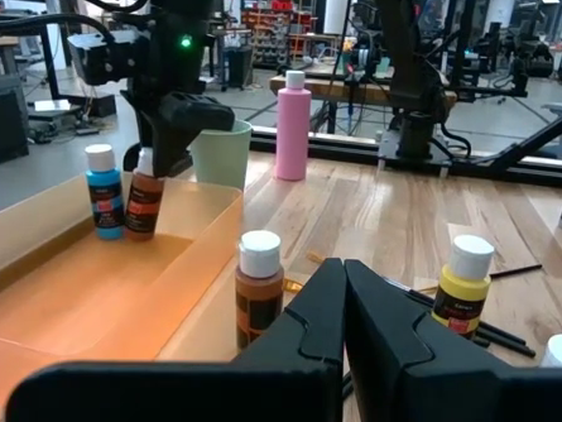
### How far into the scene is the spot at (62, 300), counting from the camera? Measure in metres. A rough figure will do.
0.36 metres

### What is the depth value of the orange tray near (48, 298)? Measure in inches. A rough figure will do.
14 inches

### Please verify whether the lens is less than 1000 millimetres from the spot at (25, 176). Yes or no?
No

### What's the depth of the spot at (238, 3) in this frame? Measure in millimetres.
4499 millimetres

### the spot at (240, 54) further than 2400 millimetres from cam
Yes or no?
Yes

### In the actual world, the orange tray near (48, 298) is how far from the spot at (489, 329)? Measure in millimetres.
383 millimetres

